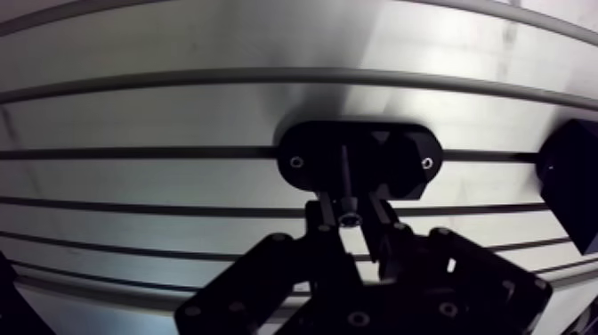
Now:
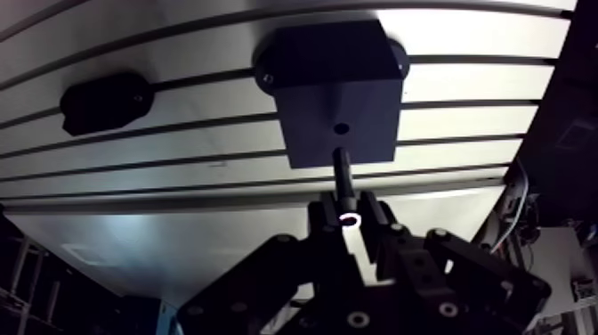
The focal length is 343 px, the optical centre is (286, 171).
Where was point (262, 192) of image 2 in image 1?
hidden
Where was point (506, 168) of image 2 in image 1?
out of view
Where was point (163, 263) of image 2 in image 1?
out of view
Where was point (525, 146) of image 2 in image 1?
hidden
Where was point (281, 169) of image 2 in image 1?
hidden
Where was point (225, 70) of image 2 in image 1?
[508, 151]
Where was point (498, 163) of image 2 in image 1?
out of view
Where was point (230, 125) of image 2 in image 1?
[479, 215]
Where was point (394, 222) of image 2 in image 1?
on the gripper
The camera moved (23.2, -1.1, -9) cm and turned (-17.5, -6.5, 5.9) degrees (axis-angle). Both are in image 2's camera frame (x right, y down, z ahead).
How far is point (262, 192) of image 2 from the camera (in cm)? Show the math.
In image 1: hidden, so can't triangulate
Estimated depth ≈ 39.7 cm
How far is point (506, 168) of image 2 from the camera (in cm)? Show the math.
In image 1: out of view, so can't triangulate
Estimated depth ≈ 35.1 cm
